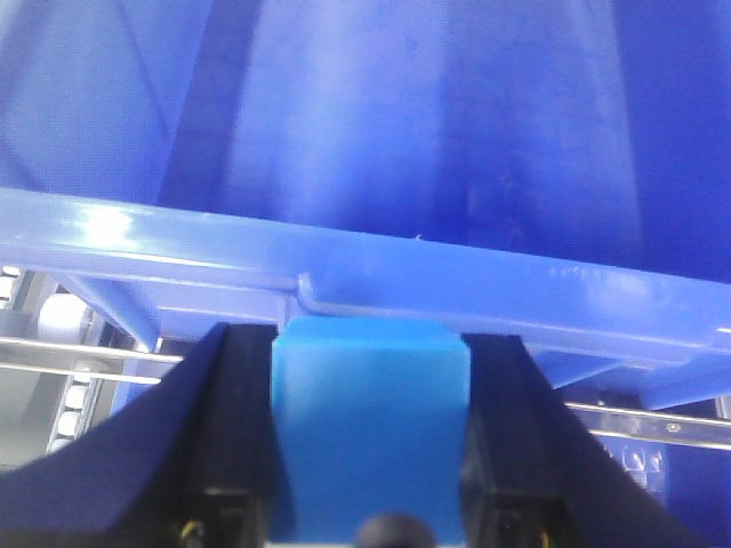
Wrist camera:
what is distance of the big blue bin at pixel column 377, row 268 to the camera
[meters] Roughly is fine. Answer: 0.16 m
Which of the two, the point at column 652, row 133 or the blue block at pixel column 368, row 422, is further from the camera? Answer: the point at column 652, row 133
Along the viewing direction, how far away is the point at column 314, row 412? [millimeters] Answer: 94 mm
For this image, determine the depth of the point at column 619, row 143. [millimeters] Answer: 402 mm
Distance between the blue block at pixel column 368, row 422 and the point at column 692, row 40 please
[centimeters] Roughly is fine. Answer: 37 cm
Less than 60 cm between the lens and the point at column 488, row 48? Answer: yes
